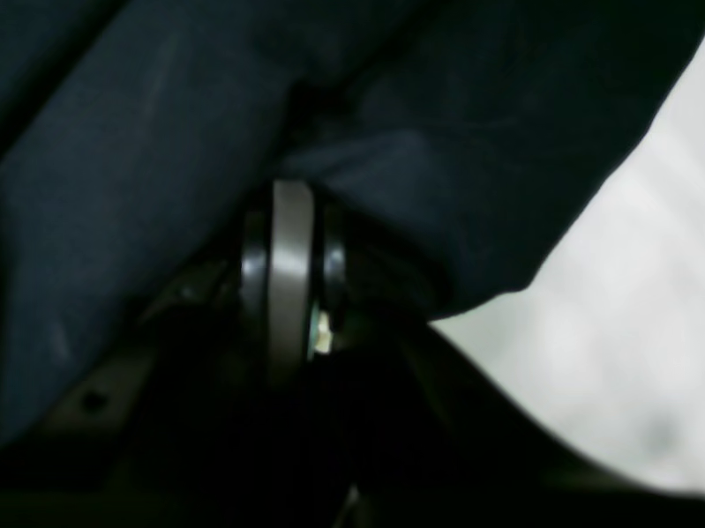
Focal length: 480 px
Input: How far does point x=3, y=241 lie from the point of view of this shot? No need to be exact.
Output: 4 inches.
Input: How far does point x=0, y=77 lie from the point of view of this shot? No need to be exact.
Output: 4 inches.
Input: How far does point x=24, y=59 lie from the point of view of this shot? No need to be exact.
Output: 4 inches.
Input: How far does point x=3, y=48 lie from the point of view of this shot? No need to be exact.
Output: 4 inches.
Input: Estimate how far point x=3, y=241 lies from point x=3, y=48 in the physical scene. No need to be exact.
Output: 2 inches.
